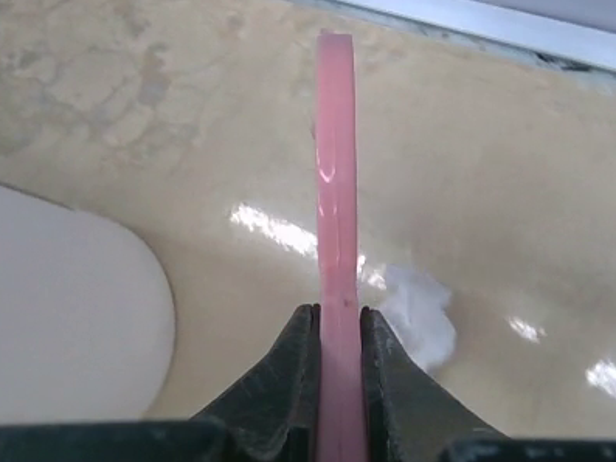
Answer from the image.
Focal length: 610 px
[request] Need depth of the spot at [525, 372] from the camera. Answer in cm. Format: JSON
[reply] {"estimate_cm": 31.5}
[request] Checking: how far is the spot at [168, 115] from the spot at [159, 244] in cm? Format: JSON
[reply] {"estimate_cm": 9.0}
[request] Estimate, in the real 3D scene, the distance from the spot at [525, 372] to the spot at [79, 67]. Answer in cm. Format: JSON
[reply] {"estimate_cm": 38.2}
[request] Let me know how far beyond the spot at [13, 366] the spot at [79, 67] sits along the viewing direction. Answer in cm. Format: JSON
[reply] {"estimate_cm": 19.4}
[request] Need depth of the spot at [287, 236] from the camera. Answer in cm. Format: JSON
[reply] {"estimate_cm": 38.2}
